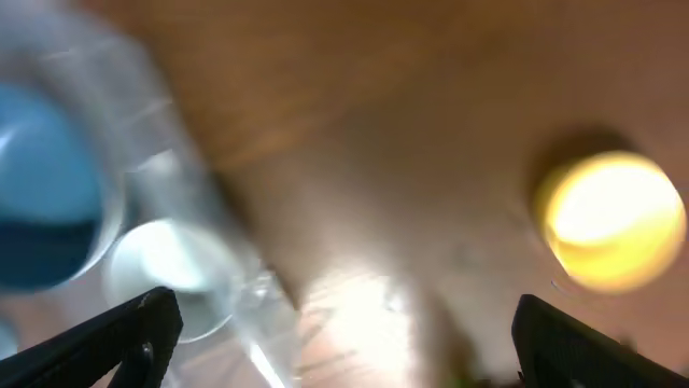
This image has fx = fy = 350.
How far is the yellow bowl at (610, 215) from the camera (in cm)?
33.7
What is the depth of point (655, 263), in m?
0.374
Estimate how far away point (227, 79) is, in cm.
34.2
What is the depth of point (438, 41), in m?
0.332
